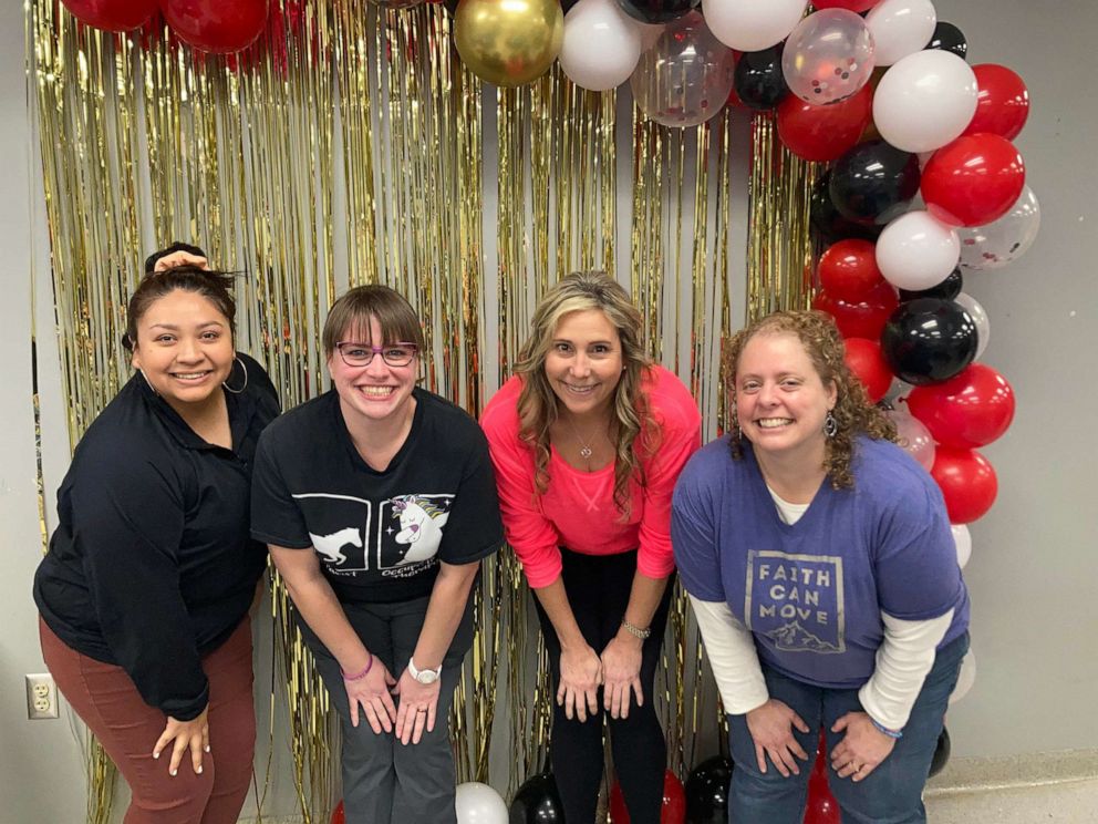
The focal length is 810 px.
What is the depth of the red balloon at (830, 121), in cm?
169.2
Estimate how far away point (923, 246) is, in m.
1.661
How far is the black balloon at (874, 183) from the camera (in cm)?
165.5
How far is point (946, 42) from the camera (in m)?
1.712
